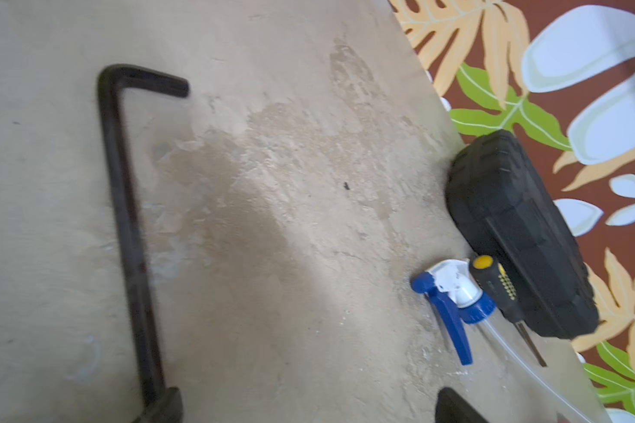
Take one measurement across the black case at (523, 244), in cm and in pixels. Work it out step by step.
True size ≈ 25.3 cm
Edge pixels: (466, 146), (577, 336)
Apparent size = √((577 − 466)² + (336 − 146)²) = 220 px
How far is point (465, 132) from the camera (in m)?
0.468
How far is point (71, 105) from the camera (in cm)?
12.3
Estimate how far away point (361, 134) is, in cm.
26.2
